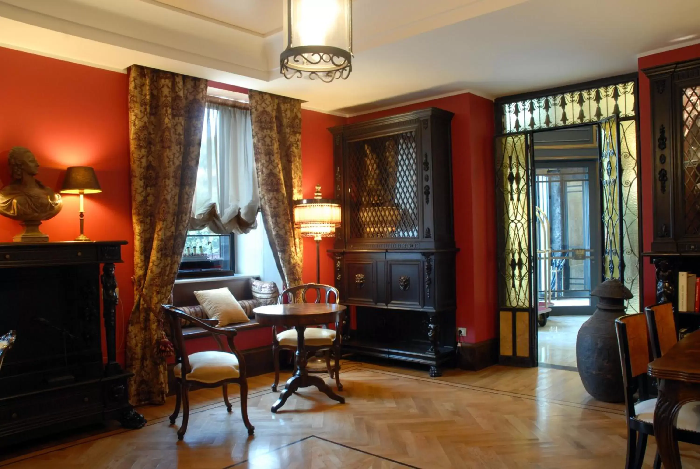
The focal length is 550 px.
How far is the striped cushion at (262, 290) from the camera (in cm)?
560.5
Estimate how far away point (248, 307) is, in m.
5.508
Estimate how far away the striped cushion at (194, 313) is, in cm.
507.4
